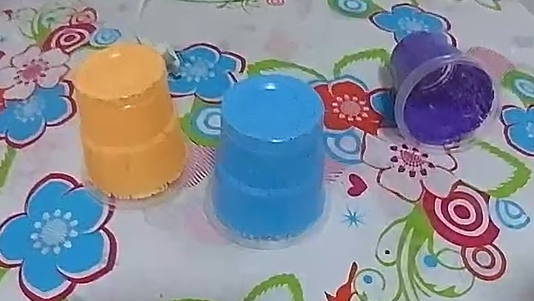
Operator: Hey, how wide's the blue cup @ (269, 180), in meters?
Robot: Approximately 0.057 meters.
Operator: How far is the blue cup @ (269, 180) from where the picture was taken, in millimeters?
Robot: Approximately 261 millimeters.
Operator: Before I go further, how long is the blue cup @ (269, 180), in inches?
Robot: Approximately 3.6 inches.
